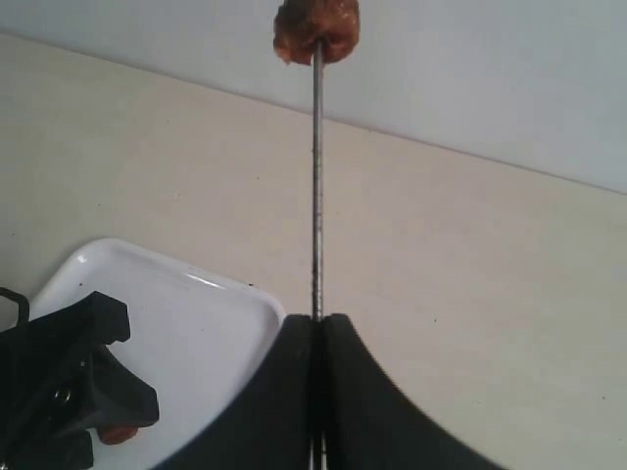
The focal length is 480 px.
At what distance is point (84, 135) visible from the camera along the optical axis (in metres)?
0.492

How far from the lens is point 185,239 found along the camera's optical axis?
0.399 m

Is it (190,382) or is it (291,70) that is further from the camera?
(291,70)

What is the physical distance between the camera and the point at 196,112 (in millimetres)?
497

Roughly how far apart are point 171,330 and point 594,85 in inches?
13.05

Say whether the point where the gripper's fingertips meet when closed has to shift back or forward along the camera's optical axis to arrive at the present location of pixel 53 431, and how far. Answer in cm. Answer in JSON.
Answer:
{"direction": "forward", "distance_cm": 10.0}

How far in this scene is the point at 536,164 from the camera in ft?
1.296

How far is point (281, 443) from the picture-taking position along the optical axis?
6.6cm

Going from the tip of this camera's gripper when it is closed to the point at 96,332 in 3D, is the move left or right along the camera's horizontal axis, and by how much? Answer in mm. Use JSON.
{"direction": "left", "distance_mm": 103}

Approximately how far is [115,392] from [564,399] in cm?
25.6

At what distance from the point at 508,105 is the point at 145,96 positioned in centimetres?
36.4

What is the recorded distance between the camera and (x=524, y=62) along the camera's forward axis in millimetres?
329

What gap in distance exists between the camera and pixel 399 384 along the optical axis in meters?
0.310

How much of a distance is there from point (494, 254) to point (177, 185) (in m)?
0.274

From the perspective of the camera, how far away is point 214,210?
0.415m

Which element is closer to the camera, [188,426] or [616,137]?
[188,426]

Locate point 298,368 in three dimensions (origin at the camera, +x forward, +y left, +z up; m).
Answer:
(0.088, 0.002, -0.028)

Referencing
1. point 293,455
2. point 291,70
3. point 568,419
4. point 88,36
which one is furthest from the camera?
point 88,36

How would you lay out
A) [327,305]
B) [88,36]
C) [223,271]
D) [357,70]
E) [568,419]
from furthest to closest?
[88,36]
[357,70]
[223,271]
[327,305]
[568,419]

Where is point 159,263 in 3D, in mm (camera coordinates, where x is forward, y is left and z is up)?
(380, 120, -38)

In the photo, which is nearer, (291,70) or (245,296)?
(245,296)

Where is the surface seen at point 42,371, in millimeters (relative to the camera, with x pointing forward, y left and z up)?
(219, 121, -70)

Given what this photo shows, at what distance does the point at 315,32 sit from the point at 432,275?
0.892 ft

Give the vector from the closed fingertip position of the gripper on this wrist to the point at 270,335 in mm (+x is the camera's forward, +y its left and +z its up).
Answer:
(215, 30, -49)

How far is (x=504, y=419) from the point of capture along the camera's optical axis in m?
0.291

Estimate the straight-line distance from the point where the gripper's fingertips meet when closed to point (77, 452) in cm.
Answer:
19.3
